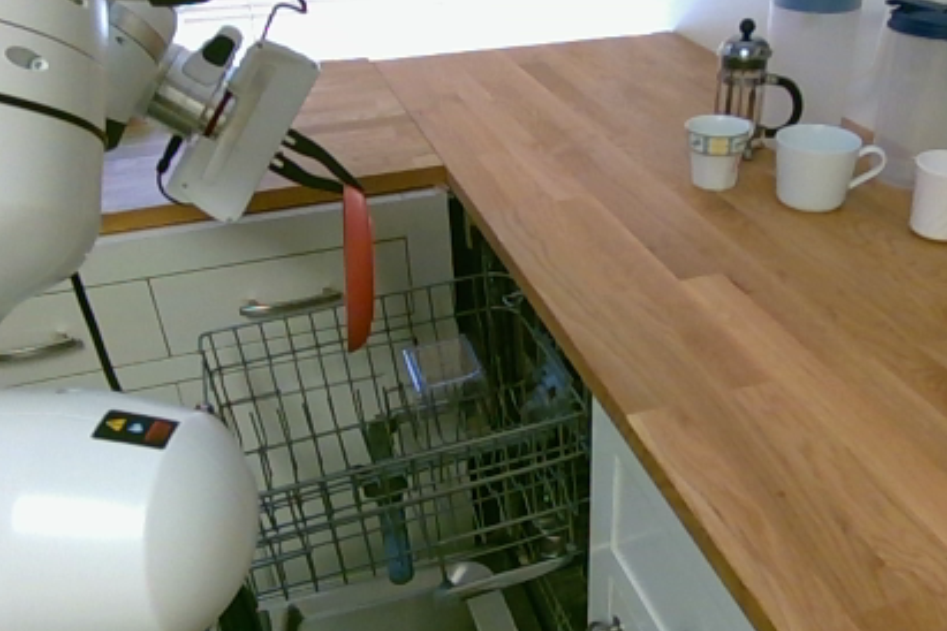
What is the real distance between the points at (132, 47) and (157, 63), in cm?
3.5
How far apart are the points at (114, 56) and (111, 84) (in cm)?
2.4
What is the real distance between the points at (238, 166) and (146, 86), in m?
0.140
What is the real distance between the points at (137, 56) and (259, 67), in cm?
14.8
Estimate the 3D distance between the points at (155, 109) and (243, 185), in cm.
11.1
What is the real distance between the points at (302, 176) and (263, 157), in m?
0.045
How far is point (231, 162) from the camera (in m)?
0.958
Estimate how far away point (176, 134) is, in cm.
93.4
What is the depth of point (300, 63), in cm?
94.6
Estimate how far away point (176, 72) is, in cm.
89.8
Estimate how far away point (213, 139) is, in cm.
94.7
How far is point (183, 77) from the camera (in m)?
0.901
